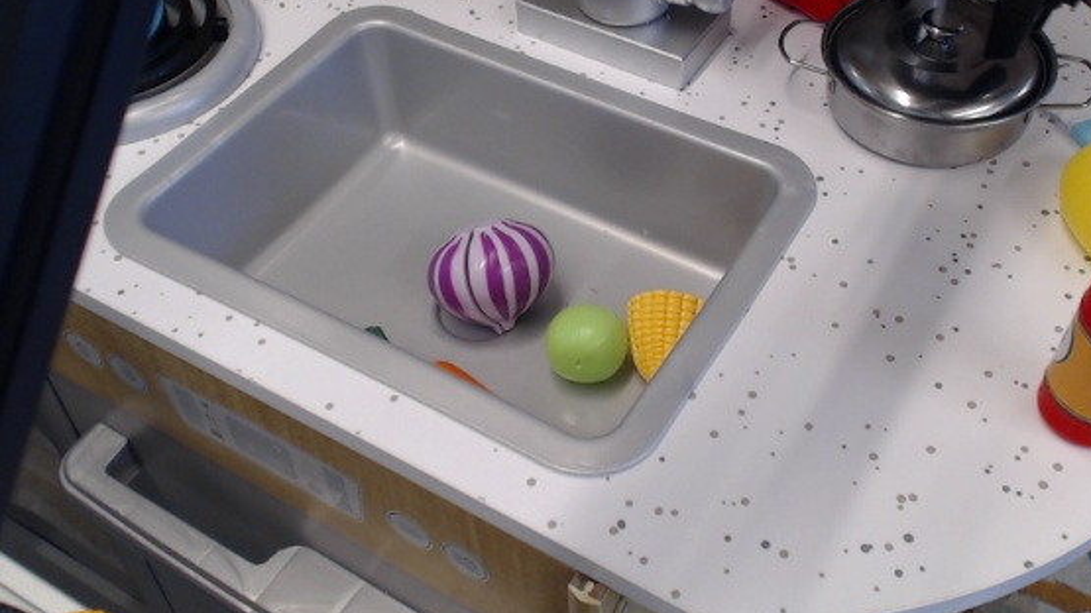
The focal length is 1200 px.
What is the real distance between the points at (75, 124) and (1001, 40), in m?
0.391
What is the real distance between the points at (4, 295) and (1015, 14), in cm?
38.8
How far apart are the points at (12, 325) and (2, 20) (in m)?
0.047
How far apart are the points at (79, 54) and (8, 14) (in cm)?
1.1
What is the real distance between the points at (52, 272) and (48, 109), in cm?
2.7
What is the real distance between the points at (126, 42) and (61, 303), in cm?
4.2
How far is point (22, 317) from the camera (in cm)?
17.4
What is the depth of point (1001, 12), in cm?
46.8
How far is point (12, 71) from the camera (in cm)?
15.4
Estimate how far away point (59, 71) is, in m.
0.160
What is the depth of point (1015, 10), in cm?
46.2
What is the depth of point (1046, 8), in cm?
48.3
